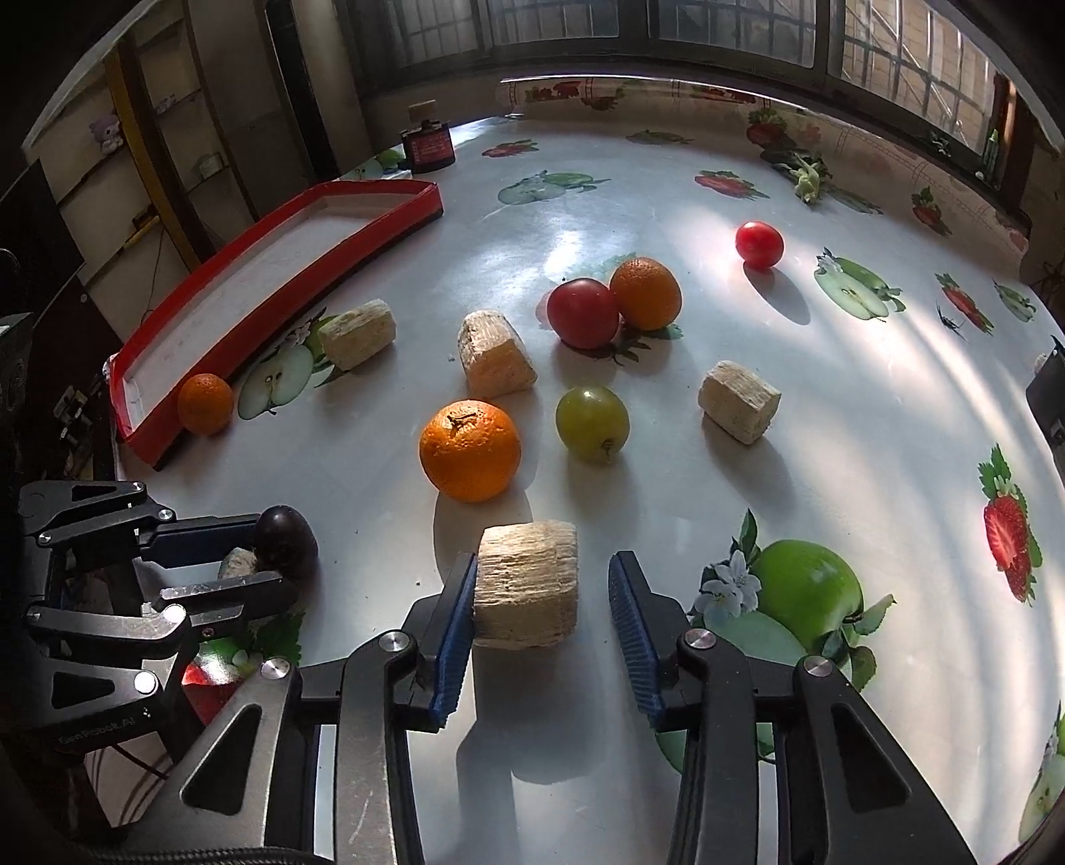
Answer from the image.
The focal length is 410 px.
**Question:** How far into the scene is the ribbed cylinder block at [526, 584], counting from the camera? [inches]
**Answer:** 4.0

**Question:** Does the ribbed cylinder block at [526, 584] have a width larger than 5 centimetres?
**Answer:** No

